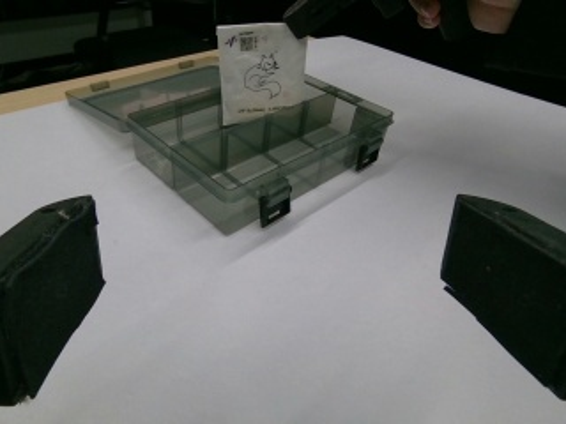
Q: What is the distance between the camera and the surface at (133,228)? No need to be exact. Spell it out.
A: Twenty-six centimetres.
Q: Measure the surface at (356,384) to the surface at (273,373), straight line. No need to be exact. Spell it out.
A: Four centimetres.
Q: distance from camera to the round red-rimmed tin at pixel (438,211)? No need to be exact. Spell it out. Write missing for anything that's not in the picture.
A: missing
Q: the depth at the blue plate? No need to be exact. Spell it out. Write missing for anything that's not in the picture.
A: missing
